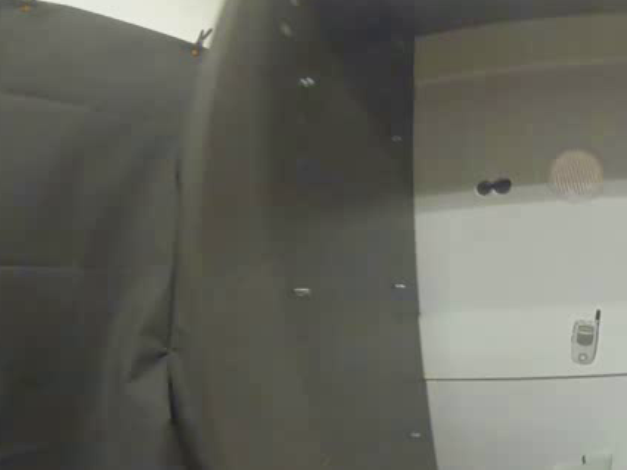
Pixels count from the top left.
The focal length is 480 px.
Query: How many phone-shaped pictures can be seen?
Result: There is one phone-shaped picture.
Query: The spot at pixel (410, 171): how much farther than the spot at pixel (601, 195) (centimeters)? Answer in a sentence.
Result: It's 10.8 centimeters farther away.
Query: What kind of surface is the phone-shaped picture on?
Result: A plain, pale, whitish surface
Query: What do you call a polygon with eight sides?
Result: An octagon
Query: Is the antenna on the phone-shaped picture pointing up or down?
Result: The antenna is pointing up.
